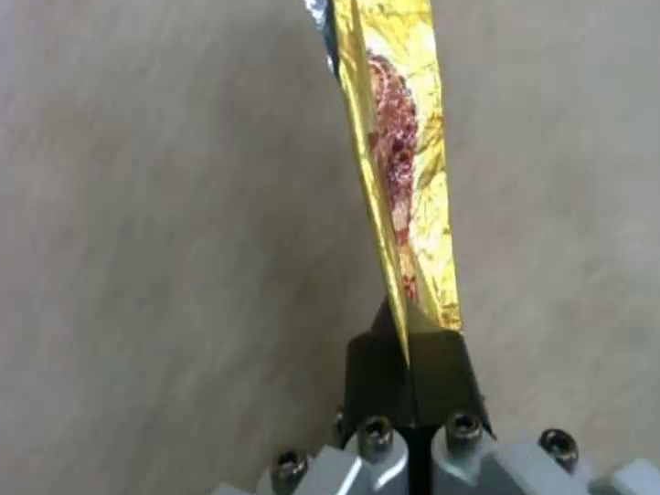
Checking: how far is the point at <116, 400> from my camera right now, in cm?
11.1 centimeters.
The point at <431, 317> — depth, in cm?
13.3 centimeters.
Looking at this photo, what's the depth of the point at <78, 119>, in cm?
13.0 centimeters.
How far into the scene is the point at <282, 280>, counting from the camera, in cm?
14.8 centimeters.
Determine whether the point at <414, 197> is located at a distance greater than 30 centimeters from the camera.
No.
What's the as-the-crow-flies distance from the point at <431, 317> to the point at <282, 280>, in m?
0.049 meters.
